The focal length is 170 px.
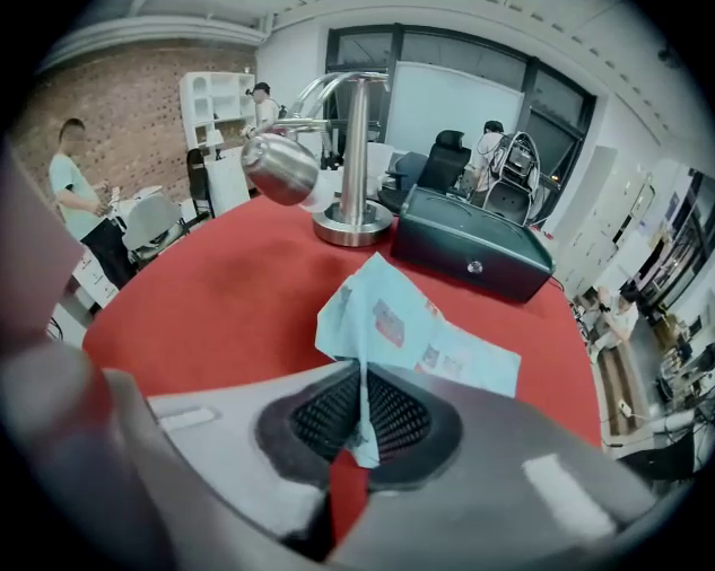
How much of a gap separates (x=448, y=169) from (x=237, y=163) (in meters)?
2.30

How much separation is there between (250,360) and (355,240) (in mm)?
209

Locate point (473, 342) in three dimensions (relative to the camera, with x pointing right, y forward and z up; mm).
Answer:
(111, 139, -55)

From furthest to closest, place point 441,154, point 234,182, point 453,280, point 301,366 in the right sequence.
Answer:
1. point 234,182
2. point 441,154
3. point 453,280
4. point 301,366

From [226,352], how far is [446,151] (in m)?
1.84

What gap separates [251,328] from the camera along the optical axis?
159mm

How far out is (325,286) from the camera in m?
0.20

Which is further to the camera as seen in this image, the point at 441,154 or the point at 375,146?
the point at 375,146

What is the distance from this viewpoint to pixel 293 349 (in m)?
0.15

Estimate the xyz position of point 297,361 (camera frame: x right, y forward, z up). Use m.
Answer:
(-0.054, 0.142, -0.069)

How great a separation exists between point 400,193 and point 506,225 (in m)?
1.52

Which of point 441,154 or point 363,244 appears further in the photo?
point 441,154

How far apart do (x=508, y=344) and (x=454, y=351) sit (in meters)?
0.09

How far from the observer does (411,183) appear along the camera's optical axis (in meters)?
1.62

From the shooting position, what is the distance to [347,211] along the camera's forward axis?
27.4cm

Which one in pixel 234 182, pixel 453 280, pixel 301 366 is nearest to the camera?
pixel 301 366

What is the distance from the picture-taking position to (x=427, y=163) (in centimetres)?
136.5

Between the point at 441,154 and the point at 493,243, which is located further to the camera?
the point at 441,154

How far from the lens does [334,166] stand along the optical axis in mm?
2247

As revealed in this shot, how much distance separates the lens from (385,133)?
5.878ft

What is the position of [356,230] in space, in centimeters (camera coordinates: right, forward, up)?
(-0.2, 25.7, 8.5)

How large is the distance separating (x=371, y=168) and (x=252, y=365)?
7.500 feet

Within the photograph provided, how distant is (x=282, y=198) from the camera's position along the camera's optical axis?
5.30 inches
